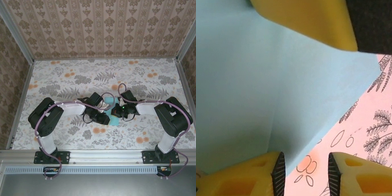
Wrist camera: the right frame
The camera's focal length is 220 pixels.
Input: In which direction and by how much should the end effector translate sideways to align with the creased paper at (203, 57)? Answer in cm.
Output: 3.3 left
